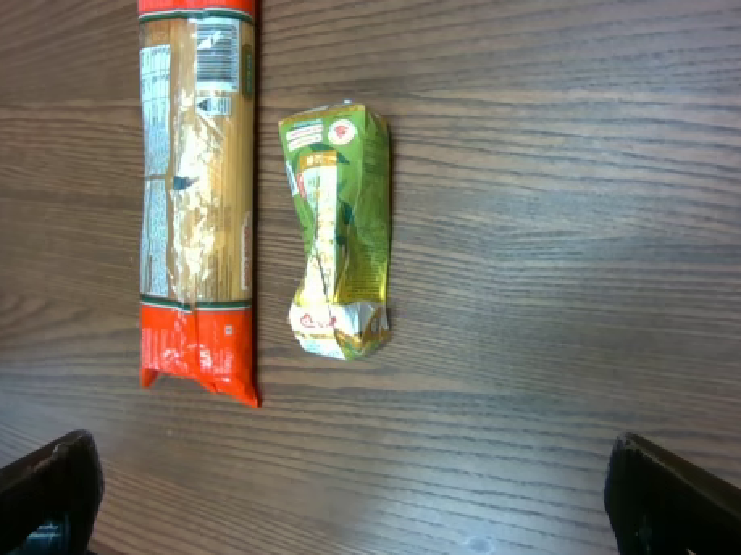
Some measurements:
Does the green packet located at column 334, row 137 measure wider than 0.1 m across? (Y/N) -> N
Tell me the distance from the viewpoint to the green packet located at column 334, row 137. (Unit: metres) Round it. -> 0.28 m from the camera.
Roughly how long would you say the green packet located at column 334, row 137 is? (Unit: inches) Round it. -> About 5 in, I think.
